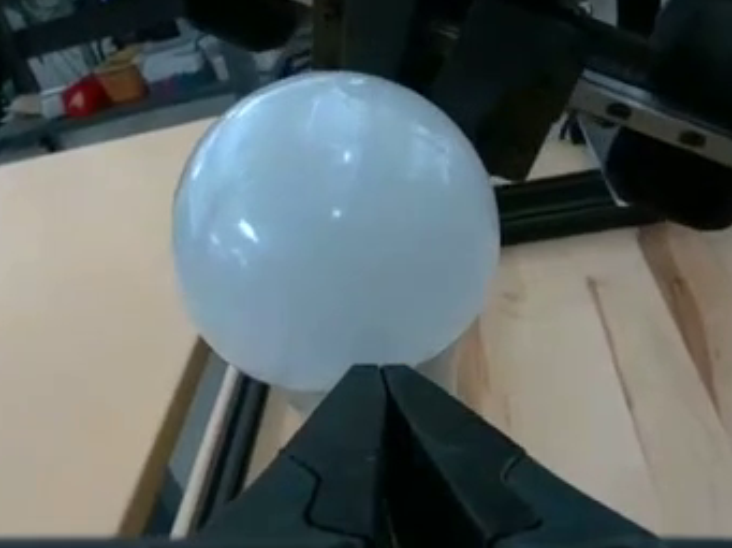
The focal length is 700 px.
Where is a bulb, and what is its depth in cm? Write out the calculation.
Pixel: (338, 246)
Edges: (177, 270), (488, 183)
Apparent size = √((488 − 177)² + (270 − 183)²) = 323 px
Physical size ≈ 6.0 cm
Distance = focal length × physical size / apparent size = 700 × 6.0 / 323 = 13.0 cm
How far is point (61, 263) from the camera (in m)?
0.779
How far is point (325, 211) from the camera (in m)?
0.120
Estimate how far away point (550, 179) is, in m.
0.625
